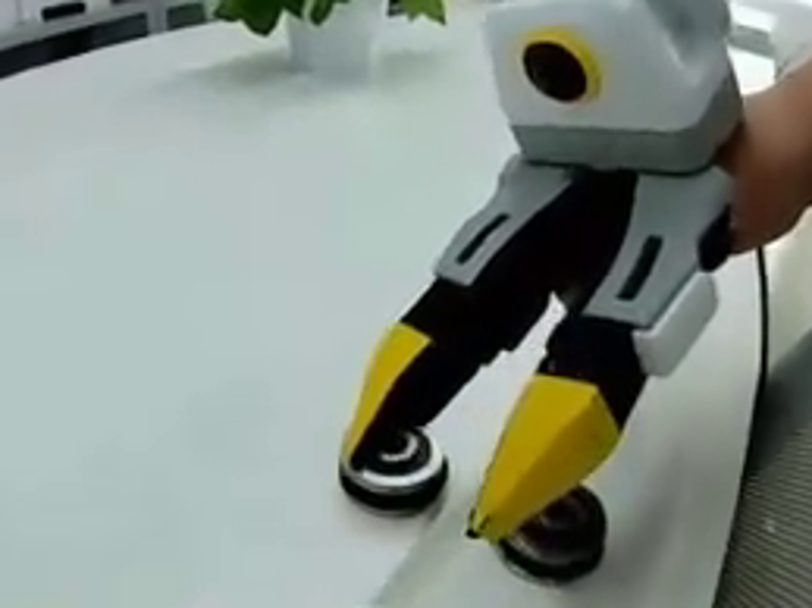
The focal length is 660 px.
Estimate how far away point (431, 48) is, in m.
1.081
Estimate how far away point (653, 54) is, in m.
0.174
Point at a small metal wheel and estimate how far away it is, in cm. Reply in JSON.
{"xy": [399, 474], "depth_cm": 25.3}
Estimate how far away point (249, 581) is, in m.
0.228
